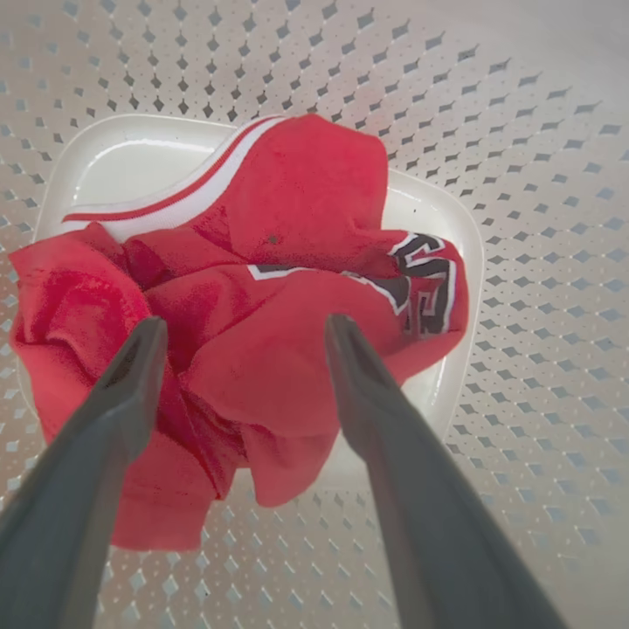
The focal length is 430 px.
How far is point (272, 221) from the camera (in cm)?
19.8
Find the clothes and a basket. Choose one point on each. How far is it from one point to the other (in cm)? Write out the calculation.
Clothes: pixel (293, 201), depth: about 19.8 cm
Basket: pixel (573, 157), depth: about 17.7 cm
Gap across the image: about 11.6 cm
Depth gap = 19.8 - 17.7 = 2.1 cm
Distance = sqrt(gap across the image^2 + depth gap^2) = sqrt(11.6^2 + 2.1^2) = 11.8 cm
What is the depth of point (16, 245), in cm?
19.9
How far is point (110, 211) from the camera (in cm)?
22.9
